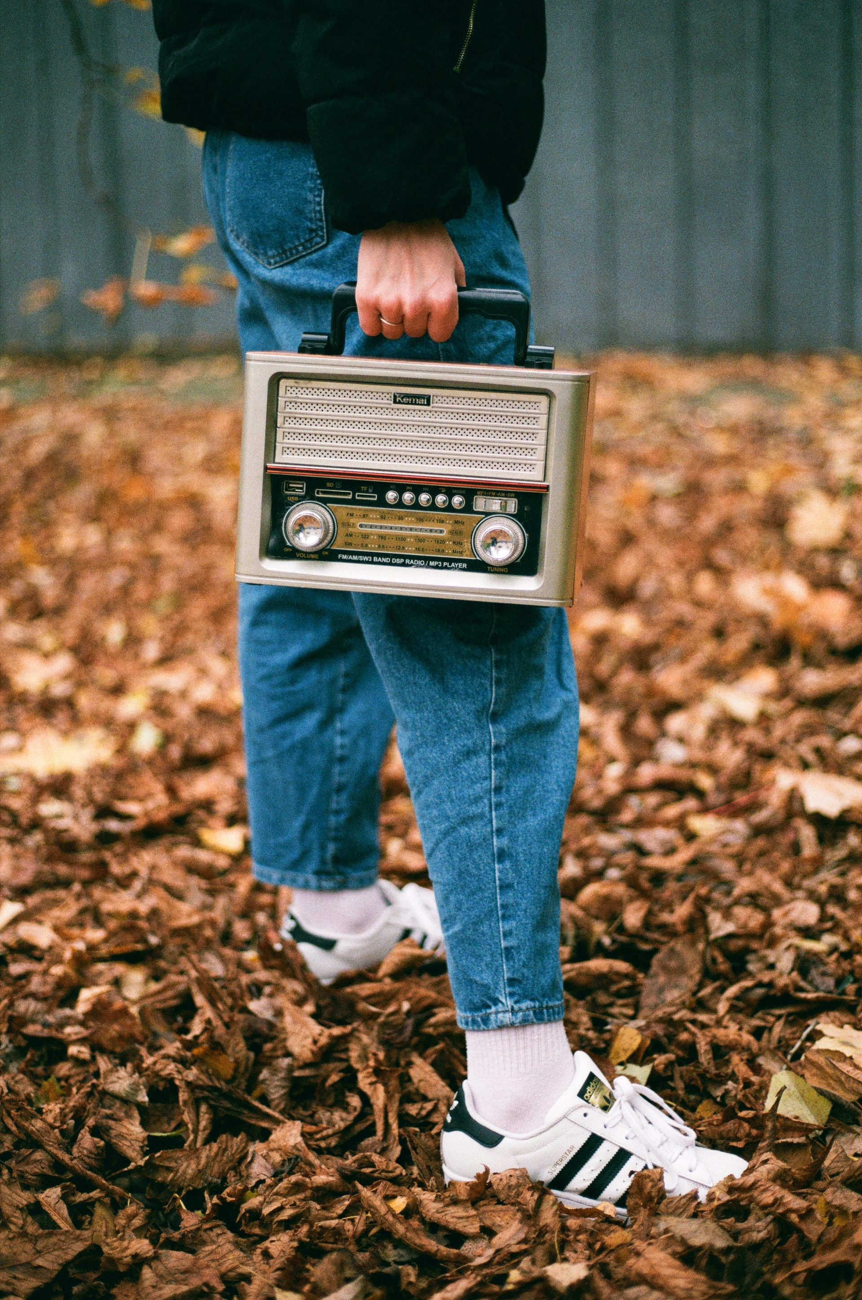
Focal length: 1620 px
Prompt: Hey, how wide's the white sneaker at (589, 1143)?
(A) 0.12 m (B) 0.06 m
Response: A

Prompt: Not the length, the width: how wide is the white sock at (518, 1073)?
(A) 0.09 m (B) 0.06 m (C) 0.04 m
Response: A

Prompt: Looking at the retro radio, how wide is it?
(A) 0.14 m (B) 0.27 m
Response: B

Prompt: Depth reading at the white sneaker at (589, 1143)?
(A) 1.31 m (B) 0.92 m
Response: A

